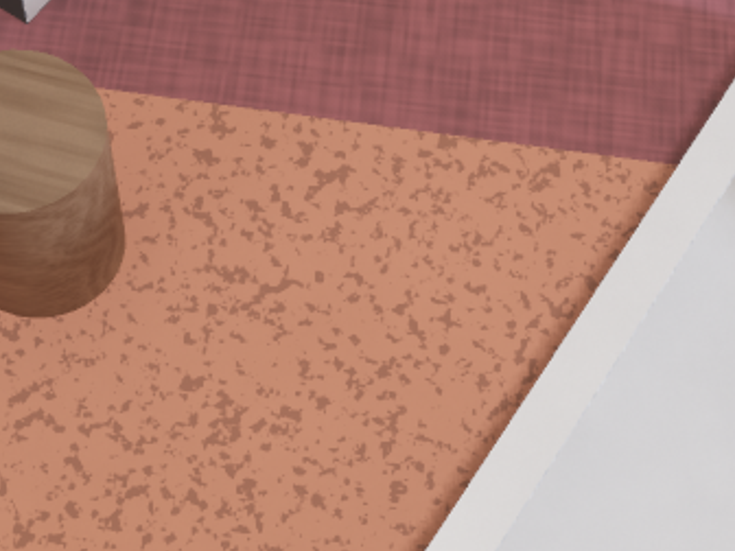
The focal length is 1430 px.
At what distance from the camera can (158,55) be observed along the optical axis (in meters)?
0.518

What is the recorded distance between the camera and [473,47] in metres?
0.529

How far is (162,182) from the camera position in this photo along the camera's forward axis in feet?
1.622

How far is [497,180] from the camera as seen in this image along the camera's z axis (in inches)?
19.87

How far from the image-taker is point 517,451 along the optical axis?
33.5 centimetres

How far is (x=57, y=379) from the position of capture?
1.510ft
